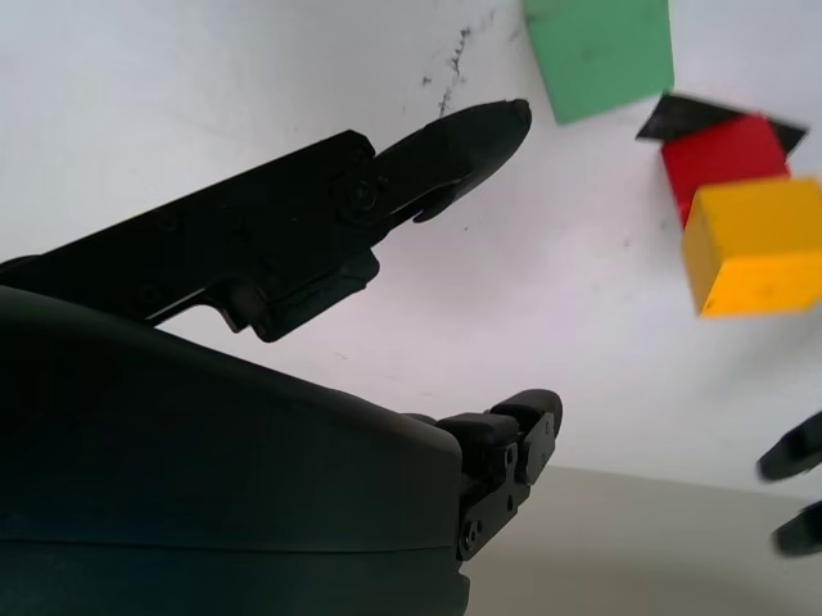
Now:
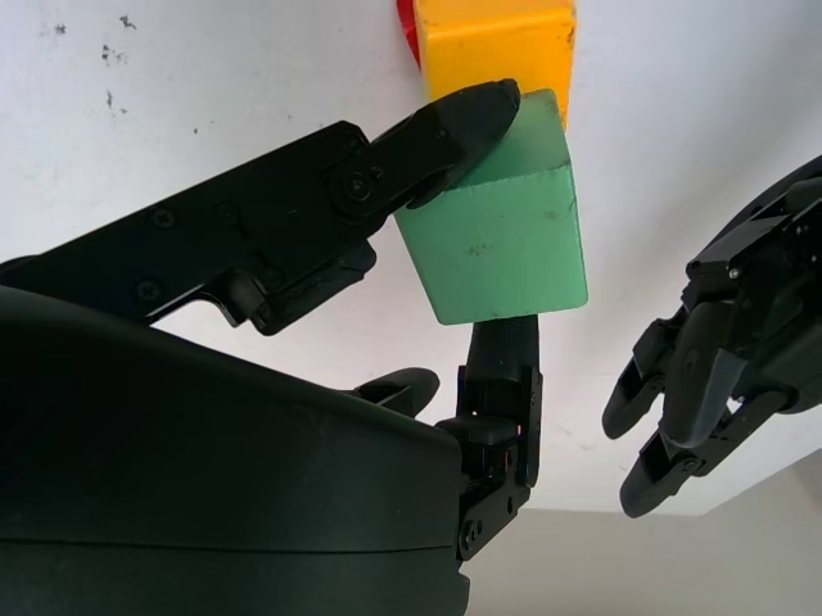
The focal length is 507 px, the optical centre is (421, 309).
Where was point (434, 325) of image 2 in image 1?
[614, 349]
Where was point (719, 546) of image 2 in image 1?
out of view
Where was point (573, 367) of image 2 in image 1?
[731, 388]
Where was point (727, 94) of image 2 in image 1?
out of view
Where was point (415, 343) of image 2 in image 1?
[593, 359]
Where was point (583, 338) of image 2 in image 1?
[748, 369]
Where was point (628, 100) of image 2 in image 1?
out of view
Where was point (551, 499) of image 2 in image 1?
[677, 476]
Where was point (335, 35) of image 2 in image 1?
[599, 165]
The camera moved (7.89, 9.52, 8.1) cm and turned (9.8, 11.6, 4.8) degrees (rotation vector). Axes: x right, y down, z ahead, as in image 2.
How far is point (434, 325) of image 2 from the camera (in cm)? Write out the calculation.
Match in image 1: (614, 349)
Lens distortion: small
Without the rotation = (614, 349) rotated by (-9.8, -11.6, -4.8) degrees = (513, 422)
Disparity in y = 422 - 325 = 97 px
Pixels from centre = 422 - 309 = 113 px
Depth = (focal length * move down - pixels from centre * move ahead) / disparity = (507 * 9.52 - 113 * 8.1) / 97 = (4826.64 - 915.3) / 97 = 3911.34 / 97 = 40.3 cm
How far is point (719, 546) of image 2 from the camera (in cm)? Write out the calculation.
Match in image 1: out of view, so can't triangulate
Depth by eye: about 76.2 cm
